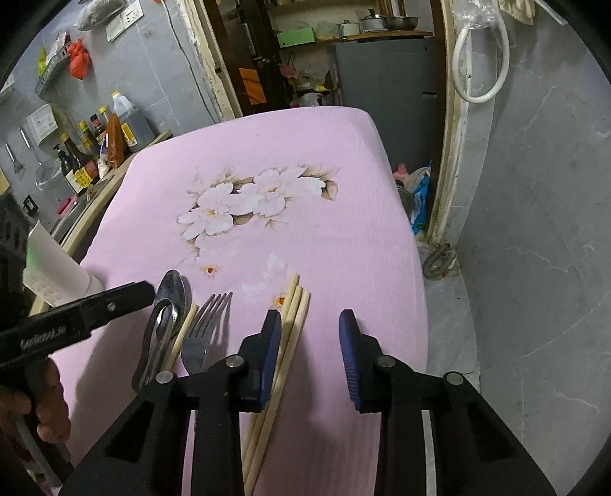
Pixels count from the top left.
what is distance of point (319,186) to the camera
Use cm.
That's 22.3 cm.

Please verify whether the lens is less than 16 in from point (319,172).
Yes

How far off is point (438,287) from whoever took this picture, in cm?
88.0 cm, roughly.

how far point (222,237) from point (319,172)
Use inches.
Roughly 4.8 in in a straight line.

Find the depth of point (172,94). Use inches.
Estimated at 20.5 in.

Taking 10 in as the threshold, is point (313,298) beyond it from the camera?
No

